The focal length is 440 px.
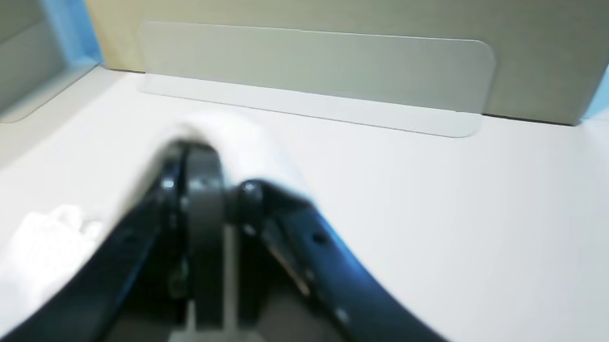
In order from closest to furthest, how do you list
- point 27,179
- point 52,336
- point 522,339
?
point 52,336 → point 522,339 → point 27,179

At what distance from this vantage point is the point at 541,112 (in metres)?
0.614

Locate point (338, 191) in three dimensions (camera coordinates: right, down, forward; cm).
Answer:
(3.7, 2.5, 53.6)

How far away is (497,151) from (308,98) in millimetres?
266

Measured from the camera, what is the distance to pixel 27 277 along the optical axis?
437mm

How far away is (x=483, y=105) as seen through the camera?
628 mm

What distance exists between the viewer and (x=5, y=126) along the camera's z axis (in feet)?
2.144

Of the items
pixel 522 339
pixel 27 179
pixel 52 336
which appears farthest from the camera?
pixel 27 179

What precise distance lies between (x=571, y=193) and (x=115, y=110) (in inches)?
24.53

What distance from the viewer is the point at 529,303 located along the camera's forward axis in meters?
0.425

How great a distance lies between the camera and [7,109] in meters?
0.688

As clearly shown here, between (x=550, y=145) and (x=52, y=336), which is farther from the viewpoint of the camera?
(x=550, y=145)

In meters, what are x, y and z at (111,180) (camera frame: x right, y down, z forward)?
(-0.256, 0.012, 0.559)

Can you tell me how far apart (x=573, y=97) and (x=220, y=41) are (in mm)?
474

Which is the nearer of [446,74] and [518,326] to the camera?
[518,326]

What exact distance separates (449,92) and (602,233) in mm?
246

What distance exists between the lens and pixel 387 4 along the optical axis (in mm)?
572

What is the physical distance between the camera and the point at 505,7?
1.772 ft

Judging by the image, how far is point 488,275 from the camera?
449mm

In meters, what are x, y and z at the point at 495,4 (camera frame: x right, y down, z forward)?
(0.210, -0.186, 0.540)

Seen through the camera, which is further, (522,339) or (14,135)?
(14,135)

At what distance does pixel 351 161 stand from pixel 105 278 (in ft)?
1.696

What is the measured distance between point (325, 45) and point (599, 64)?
31.9 centimetres
